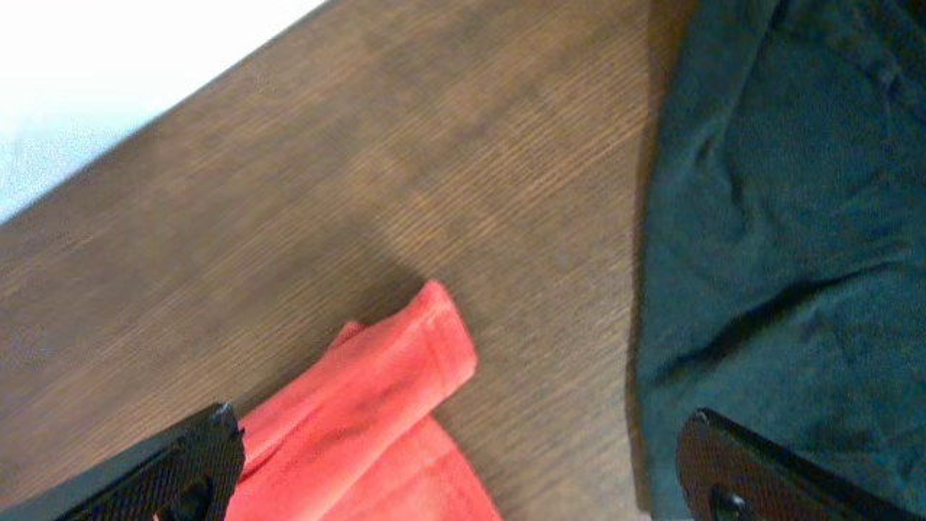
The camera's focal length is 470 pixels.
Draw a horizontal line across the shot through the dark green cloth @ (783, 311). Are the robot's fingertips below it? yes
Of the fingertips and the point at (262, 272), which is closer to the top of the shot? the point at (262, 272)
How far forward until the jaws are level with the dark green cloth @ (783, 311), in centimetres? 9.6
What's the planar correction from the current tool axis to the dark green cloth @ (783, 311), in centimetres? right by 13.4 / down by 2.9
